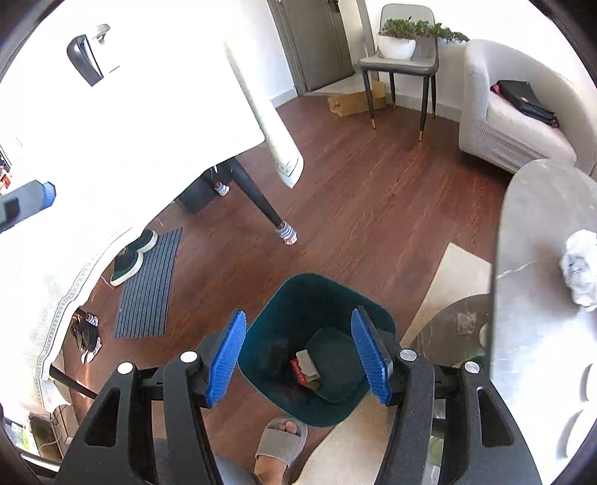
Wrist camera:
How far is the point at column 194, row 376 from me, looking through this camera?
Answer:
6.7 centimeters
Okay, how far behind the point at column 290, row 169 does the point at column 358, row 286 sit?
Answer:
16.1 centimeters
I'd like the distance from the camera to the point at column 271, row 428.
Answer:
46.4 centimeters
How much distance lies between the point at column 290, row 169 and the point at column 194, row 376, point to point?
Answer:
50.2 centimeters
which one closer to camera, the point at column 241, row 391 or the point at column 387, row 199?
Answer:
The point at column 241, row 391
